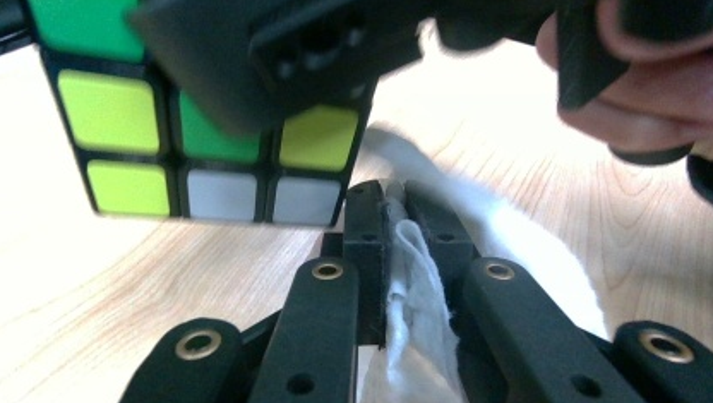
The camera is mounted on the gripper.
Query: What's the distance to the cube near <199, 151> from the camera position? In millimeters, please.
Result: The cube near <199, 151> sits about 61 mm away.
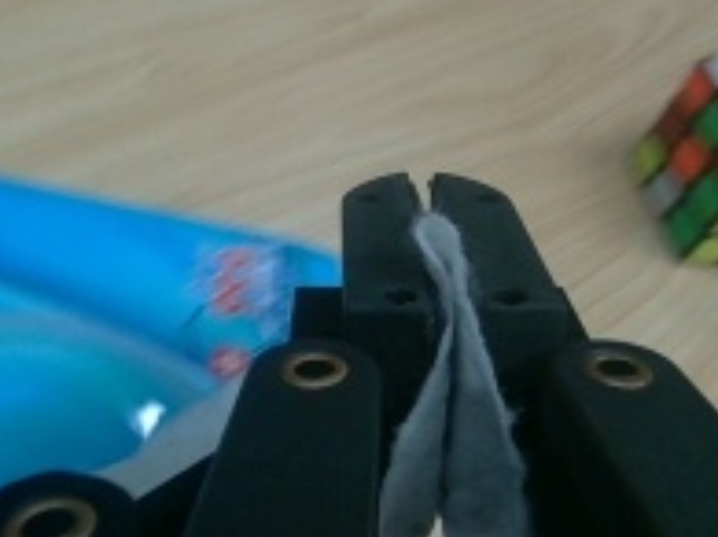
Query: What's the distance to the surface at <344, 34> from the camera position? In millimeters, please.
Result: The surface at <344, 34> sits about 342 mm away.
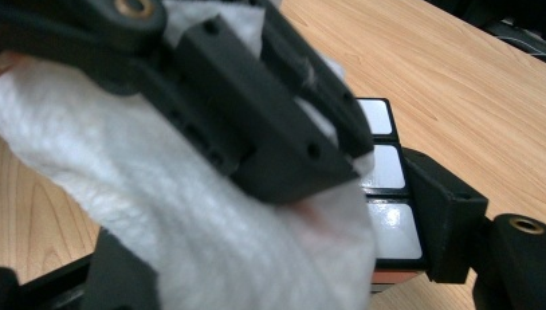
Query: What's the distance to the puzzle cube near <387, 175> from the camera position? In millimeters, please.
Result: The puzzle cube near <387, 175> sits about 96 mm away.
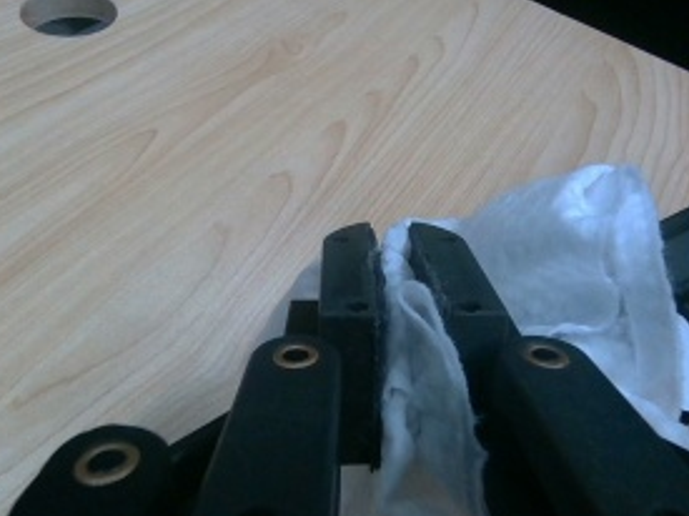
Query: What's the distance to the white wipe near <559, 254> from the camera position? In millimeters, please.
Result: The white wipe near <559, 254> sits about 104 mm away.
